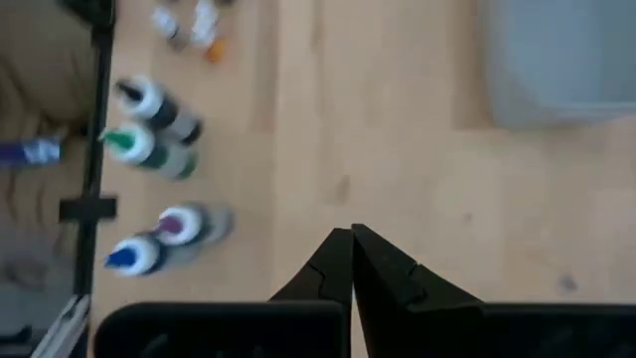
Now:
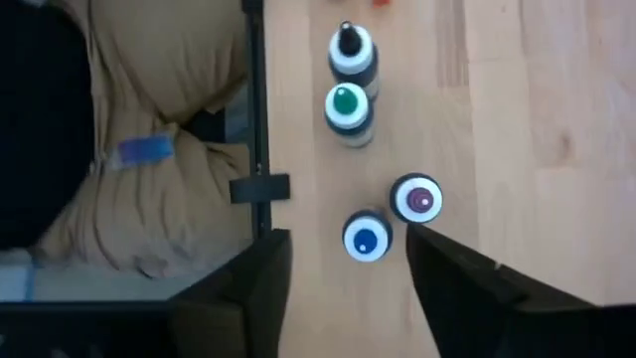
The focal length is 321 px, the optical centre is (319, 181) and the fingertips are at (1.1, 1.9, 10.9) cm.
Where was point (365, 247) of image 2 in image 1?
[128, 262]
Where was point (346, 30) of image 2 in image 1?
[124, 84]
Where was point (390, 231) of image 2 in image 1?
[164, 247]
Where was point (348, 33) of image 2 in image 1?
[127, 86]
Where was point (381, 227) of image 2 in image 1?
[146, 246]
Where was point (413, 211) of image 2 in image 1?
[167, 235]
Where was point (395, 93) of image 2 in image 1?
[218, 134]
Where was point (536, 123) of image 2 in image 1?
[324, 168]
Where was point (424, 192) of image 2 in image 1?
[176, 220]
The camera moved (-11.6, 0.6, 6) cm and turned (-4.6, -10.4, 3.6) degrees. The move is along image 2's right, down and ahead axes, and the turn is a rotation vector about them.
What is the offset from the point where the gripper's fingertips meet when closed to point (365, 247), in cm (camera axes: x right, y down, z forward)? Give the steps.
Match in image 1: (128, 262)
Lens distortion: small
With the camera's turn undone = (128, 262) rotated by (4.6, 10.4, -3.6) degrees = (206, 239)
Parallax in x = 206 - 365 = -159 px
Pixels from centre = 206 - 319 = -113 px
Depth = (focal length · move right - pixels from centre · move ahead) / parallax = (321 · (-11.6) - (-113) · 6) / (-159) = (-3723.6 - (-678)) / (-159) = -3045.6 / (-159) = 19.2 cm
Right of the camera = (x - centre x) · depth / focal length = (365 - 319) · 19.2 / 321 = 2.8 cm
Down from the camera = (y - centre y) · depth / focal length = (247 - 181) · 19.2 / 321 = 3.9 cm
Offset = (right, down, depth) - fingertips = (2.8, 3.9, 19.2) - (1.1, 1.9, 10.9) = (1.7, 2.0, 8.3) cm
Between the fingers? no
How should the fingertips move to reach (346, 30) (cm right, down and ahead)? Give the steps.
Match in image 1: (124, 84)
Lens distortion: small
With the camera's turn undone = (124, 84) rotated by (4.6, 10.4, -3.6) degrees = (187, 75)
Parallax in x = 187 - 346 = -159 px
Pixels from centre = 187 - 319 = -132 px
Depth = (focal length · move right - pixels from centre · move ahead) / parallax = (321 · (-11.6) - (-132) · 6) / (-159) = (-3723.6 - (-792)) / (-159) = -2931.6 / (-159) = 18.4 cm
Right of the camera = (x - centre x) · depth / focal length = (346 - 319) · 18.4 / 321 = 1.5 cm
Down from the camera = (y - centre y) · depth / focal length = (30 - 181) · 18.4 / 321 = -8.7 cm
Offset = (right, down, depth) - fingertips = (1.5, -8.7, 18.4) - (1.1, 1.9, 10.9) = (0.4, -10.6, 7.5) cm
Between the fingers? no
